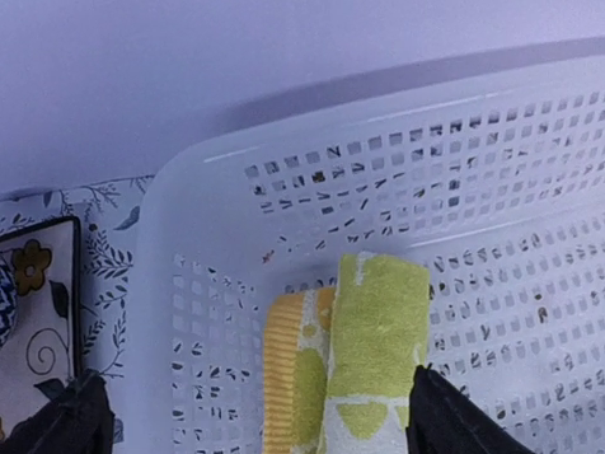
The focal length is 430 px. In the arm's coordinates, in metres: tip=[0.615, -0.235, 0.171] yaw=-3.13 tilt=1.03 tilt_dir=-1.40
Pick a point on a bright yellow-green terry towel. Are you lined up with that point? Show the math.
Bright yellow-green terry towel: pixel (379, 338)
Spot straight below the gripper: (319, 407)
Offset right in the image ≈ 0.029 m
Offset up in the image ≈ 0.030 m
Image right, in the arm's axes = (cos(yaw), sin(yaw)) = (cos(-3.13), sin(-3.13)) = (-1.000, -0.012)
Image up, in the arm's axes = (-sin(yaw), cos(yaw)) = (0.012, -1.000)
Move = offset right × image right + offset up × image up = 0.029 × (-1.000, -0.012) + 0.030 × (0.012, -1.000) = (-0.029, -0.030) m
Goal = tip + move = (0.615, -0.235) + (-0.029, -0.030) = (0.586, -0.265) m
Distance to move = √((-0.029)² + (-0.030)²) = 0.042 m
Lined up (within 0.02 m)? 0.042 ≥ 0.02, so no
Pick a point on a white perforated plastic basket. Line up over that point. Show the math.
White perforated plastic basket: pixel (517, 182)
Spot straight below the gripper: (319, 407)
Offset right in the image ≈ 0.130 m
Offset up in the image ≈ 0.117 m
Image right, in the arm's axes = (cos(yaw), sin(yaw)) = (cos(-3.13), sin(-3.13)) = (-1.000, -0.012)
Image up, in the arm's axes = (-sin(yaw), cos(yaw)) = (0.012, -1.000)
Move = offset right × image right + offset up × image up = 0.130 × (-1.000, -0.012) + 0.117 × (0.012, -1.000) = (-0.129, -0.119) m
Goal = tip + move = (0.615, -0.235) + (-0.129, -0.119) = (0.486, -0.354) m
Distance to move = √((-0.129)² + (-0.119)²) = 0.176 m
Lined up before the move (within 0.02 m)? 0.176 ≥ 0.02, so no
